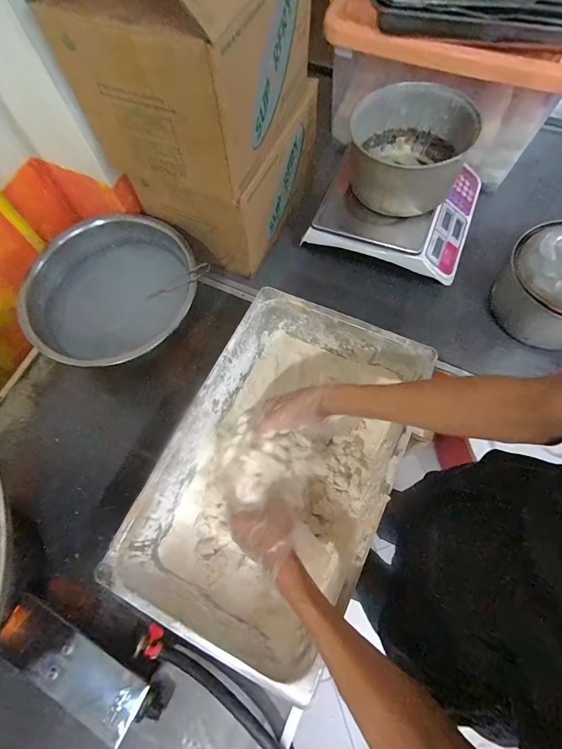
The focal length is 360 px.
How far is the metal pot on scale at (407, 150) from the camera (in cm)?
71.9
